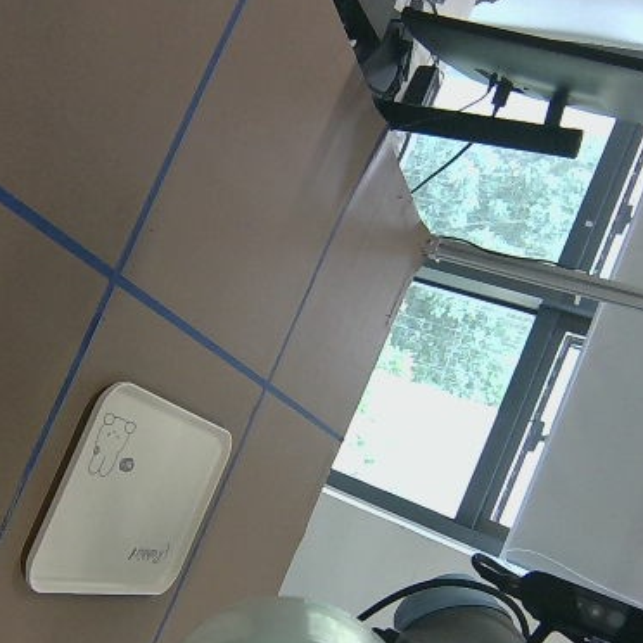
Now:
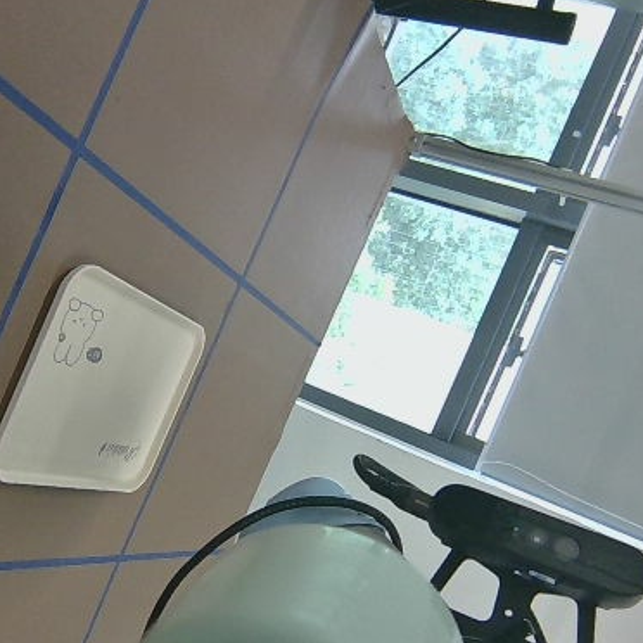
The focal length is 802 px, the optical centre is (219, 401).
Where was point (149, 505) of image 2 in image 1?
[176, 606]
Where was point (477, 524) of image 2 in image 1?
moved
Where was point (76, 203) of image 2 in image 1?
[112, 326]
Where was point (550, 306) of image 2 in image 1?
[570, 393]
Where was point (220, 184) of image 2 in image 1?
[246, 298]
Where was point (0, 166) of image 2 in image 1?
[44, 299]
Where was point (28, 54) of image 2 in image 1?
[71, 198]
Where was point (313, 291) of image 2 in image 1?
[335, 389]
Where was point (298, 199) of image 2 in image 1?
[319, 306]
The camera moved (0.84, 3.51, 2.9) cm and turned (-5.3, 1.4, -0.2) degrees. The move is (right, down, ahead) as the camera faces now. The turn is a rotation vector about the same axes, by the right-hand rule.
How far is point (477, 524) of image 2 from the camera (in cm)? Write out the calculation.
Match in image 1: it moved, so can't triangulate
Depth ≈ 34.2 cm
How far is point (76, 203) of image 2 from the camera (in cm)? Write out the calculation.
Match in image 1: (112, 326)
Lens distortion: small
With the camera's turn undone = (112, 326) rotated by (5.3, -1.4, 0.2) degrees = (91, 249)
Shift in y = 249 − 203 = 46 px
Pixels from centre = 249 − 401 = -152 px
Depth = (focal length × move down − pixels from centre × move ahead) / shift = (802 × 3.51 − (-152) × 2.9) / 46 = (2815.02 − (-440.8)) / 46 = 3255.82 / 46 = 70.8 cm
